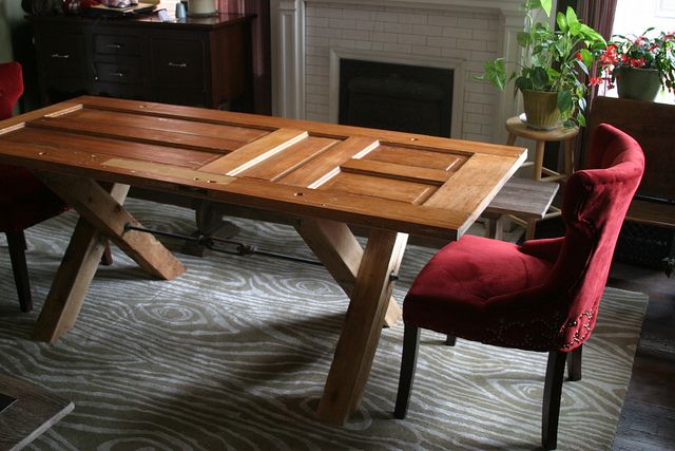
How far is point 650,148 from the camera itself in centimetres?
351

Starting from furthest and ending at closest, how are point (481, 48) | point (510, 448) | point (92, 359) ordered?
point (481, 48)
point (92, 359)
point (510, 448)

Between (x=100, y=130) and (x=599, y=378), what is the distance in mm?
1870

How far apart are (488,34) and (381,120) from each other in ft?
2.41

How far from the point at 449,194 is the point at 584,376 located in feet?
2.98

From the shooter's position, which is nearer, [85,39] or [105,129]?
[105,129]

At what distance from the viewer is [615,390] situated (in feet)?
8.96

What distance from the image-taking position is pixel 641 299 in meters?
3.36

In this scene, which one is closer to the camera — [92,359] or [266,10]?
[92,359]

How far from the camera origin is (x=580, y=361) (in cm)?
277

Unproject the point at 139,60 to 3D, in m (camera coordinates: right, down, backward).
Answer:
(-1.06, -0.88, -4.54)

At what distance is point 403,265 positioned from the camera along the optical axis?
143 inches

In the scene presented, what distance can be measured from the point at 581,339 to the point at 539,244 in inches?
15.8

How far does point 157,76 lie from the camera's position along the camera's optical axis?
4516 millimetres

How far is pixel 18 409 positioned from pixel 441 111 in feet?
9.99

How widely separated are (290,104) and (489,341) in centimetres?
268

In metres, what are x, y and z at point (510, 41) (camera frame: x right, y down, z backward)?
(0.83, -0.88, -4.08)

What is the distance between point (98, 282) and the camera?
11.2 feet

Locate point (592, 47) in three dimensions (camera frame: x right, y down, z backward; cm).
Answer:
(117, -82, -389)

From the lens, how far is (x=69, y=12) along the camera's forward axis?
15.2ft

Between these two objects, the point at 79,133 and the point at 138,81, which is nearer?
the point at 79,133

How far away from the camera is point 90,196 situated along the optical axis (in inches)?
115

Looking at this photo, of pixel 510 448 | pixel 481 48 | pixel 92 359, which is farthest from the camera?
pixel 481 48
